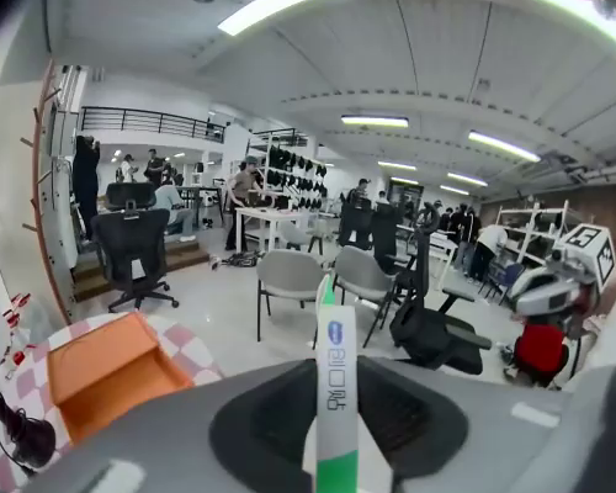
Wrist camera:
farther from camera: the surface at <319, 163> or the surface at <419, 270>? surface at <319, 163>
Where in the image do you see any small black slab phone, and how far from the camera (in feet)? no small black slab phone visible
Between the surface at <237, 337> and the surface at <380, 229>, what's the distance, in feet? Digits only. 5.4
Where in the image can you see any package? <335, 401>
